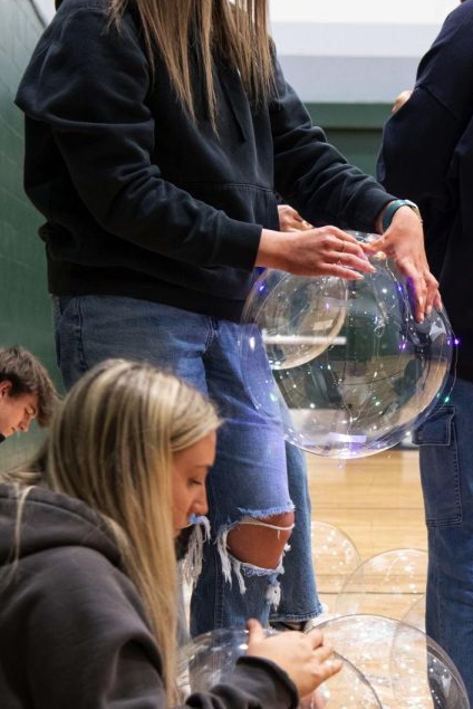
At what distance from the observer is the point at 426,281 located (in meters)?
2.37

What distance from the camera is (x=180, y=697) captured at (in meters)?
1.82

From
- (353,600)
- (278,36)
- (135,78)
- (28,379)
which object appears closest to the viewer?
(135,78)

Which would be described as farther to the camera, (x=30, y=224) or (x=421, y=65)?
(x=30, y=224)

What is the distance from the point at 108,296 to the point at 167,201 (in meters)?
0.21

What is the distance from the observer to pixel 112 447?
163cm

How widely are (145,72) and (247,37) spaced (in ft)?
0.95

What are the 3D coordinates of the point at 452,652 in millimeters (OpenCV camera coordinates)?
(399, 549, 2557)

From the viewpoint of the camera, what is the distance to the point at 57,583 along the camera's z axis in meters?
1.47

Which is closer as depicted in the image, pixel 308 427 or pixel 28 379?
pixel 308 427

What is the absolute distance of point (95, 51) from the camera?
232 cm

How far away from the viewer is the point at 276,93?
2677 mm

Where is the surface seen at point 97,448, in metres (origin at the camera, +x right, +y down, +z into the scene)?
(-0.16, 0.11, 1.63)

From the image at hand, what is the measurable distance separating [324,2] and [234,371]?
966 centimetres

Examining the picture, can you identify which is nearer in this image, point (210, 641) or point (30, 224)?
point (210, 641)

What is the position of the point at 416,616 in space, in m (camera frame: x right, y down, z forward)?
(0.40, 0.58, 3.07)

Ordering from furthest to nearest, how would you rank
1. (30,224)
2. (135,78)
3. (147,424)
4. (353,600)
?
(30,224) → (353,600) → (135,78) → (147,424)

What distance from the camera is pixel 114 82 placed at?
2315mm

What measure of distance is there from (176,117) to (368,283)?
43 cm

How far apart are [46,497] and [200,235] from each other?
0.82 metres

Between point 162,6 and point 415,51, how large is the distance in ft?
31.9

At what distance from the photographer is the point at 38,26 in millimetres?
9454

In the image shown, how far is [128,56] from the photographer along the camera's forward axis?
2330 millimetres
